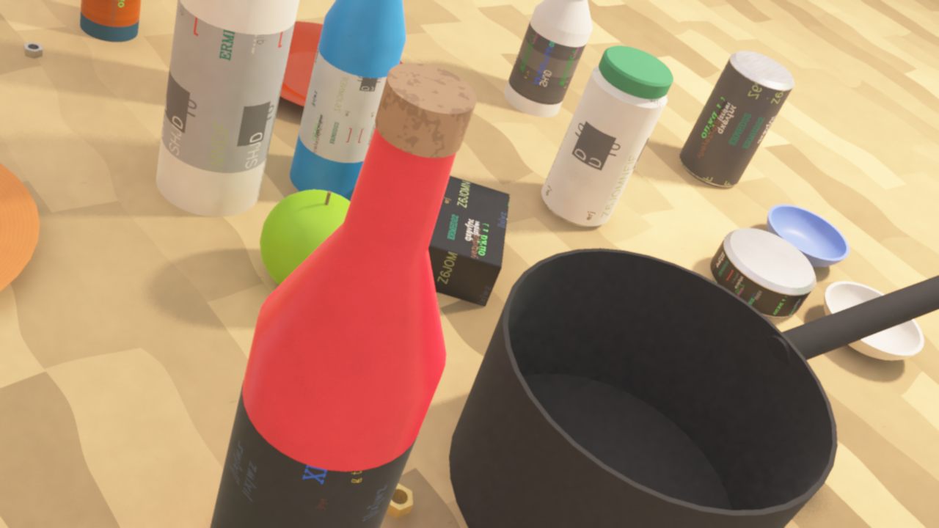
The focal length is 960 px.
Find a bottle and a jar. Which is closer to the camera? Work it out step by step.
Bottle: pixel (352, 334), depth ≈ 34.2 cm
Jar: pixel (607, 136), depth ≈ 77.2 cm
Comparison: 34.2 < 77.2
Closer: bottle
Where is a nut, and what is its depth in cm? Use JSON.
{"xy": [405, 498], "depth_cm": 55.4}
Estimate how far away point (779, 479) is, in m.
0.580
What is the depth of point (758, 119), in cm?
91.1
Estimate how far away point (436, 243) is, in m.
0.686
